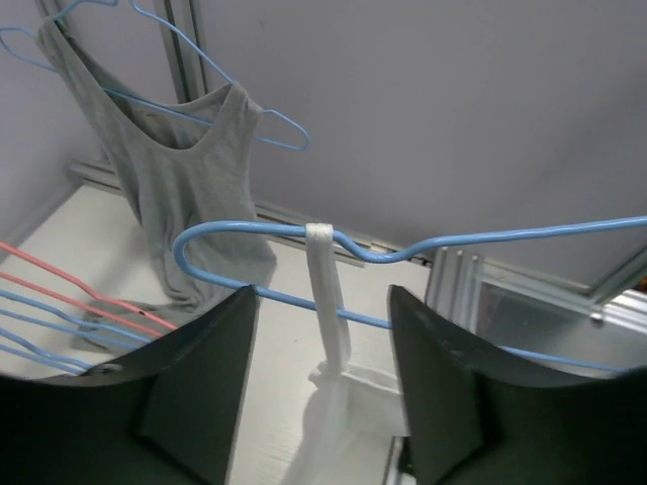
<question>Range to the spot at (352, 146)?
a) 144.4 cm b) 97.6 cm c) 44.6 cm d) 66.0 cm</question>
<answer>d)</answer>
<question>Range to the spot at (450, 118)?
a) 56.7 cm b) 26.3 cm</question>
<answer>a)</answer>
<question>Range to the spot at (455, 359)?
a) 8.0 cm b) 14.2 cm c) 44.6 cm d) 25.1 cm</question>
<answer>a)</answer>
